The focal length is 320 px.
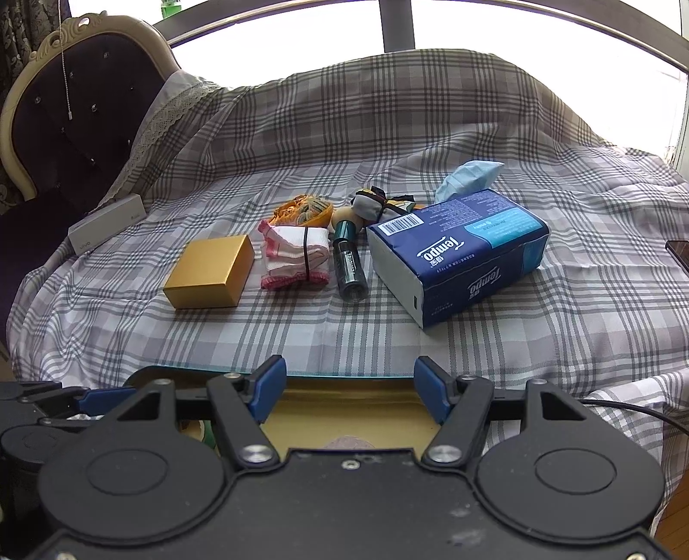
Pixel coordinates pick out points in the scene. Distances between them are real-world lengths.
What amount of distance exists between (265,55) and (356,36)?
0.233 m

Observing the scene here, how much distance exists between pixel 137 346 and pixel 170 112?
20.34 inches

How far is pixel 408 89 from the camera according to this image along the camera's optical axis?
1.715 ft

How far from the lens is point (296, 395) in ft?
0.845

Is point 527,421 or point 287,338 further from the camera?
point 287,338

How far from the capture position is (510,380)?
0.241 meters

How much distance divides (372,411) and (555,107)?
70.4 centimetres

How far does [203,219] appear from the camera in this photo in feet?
1.647

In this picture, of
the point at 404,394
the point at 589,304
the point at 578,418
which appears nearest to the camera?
the point at 578,418

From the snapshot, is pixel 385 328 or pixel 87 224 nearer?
pixel 385 328

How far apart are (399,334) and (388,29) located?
2.086ft

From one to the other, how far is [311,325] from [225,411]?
23.2 centimetres

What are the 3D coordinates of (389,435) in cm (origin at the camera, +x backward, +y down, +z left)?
(-22.8, 11.8, -2.8)

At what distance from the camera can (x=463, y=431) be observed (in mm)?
63

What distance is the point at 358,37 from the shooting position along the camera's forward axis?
60.9 cm

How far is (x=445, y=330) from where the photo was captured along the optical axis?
281 millimetres

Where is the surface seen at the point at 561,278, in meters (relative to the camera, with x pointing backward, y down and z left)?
(-0.295, -0.006, -0.224)

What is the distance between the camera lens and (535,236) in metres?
0.278

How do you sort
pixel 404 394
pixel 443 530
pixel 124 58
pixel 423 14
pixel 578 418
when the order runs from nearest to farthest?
pixel 443 530
pixel 578 418
pixel 404 394
pixel 124 58
pixel 423 14

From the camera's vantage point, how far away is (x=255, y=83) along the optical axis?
0.650 m

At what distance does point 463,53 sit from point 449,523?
0.696 metres

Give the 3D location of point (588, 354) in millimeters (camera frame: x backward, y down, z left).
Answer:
(-236, 66, -218)

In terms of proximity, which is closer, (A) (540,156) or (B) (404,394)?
(B) (404,394)
